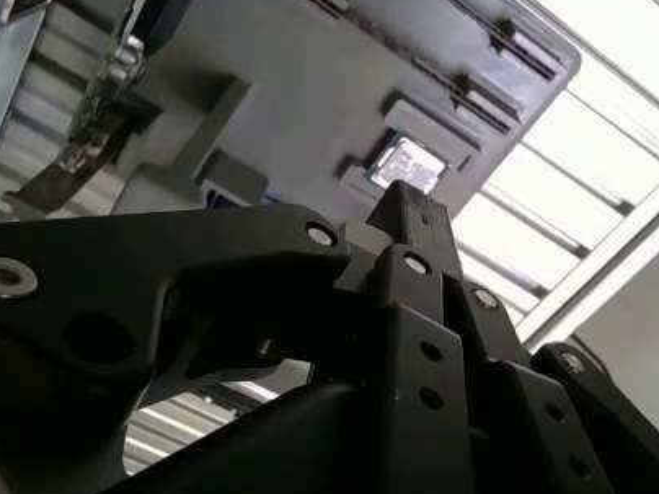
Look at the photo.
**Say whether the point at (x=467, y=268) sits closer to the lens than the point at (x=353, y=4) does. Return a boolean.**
false

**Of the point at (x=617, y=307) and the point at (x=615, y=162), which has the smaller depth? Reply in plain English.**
For the point at (x=617, y=307) versus the point at (x=615, y=162), closer to the camera is the point at (x=615, y=162).

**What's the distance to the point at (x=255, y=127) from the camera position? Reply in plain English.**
From the look of it, the point at (x=255, y=127) is 37.2 centimeters from the camera.

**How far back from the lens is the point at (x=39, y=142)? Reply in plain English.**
In camera coordinates, the point at (x=39, y=142) has a depth of 39.9 centimeters.

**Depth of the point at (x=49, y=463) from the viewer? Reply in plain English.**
From the lens, the point at (x=49, y=463) is about 7.0 centimeters away.

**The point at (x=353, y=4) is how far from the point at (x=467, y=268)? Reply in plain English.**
The 3D distance between the point at (x=467, y=268) and the point at (x=353, y=4) comes to 18.3 centimeters.

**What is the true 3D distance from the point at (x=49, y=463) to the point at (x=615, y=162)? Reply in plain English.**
The distance of the point at (x=49, y=463) from the point at (x=615, y=162) is about 36.8 centimeters.

